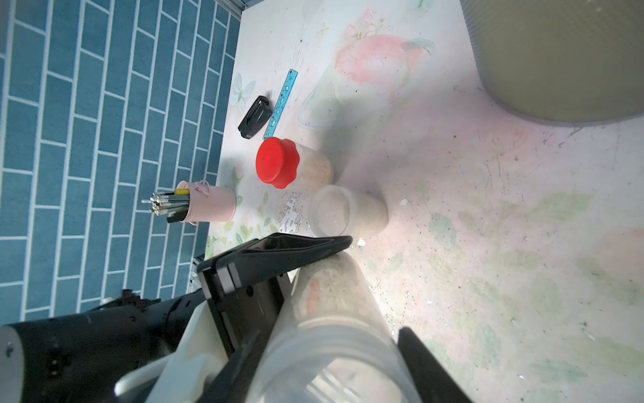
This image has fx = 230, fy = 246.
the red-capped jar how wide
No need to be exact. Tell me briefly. Something like 0.07 m.
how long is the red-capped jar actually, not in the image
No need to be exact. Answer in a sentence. It's about 0.14 m long.
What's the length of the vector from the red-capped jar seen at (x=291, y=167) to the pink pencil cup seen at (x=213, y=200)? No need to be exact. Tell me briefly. Just about 0.33 m.
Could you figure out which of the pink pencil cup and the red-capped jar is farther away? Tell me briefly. Looks like the pink pencil cup.
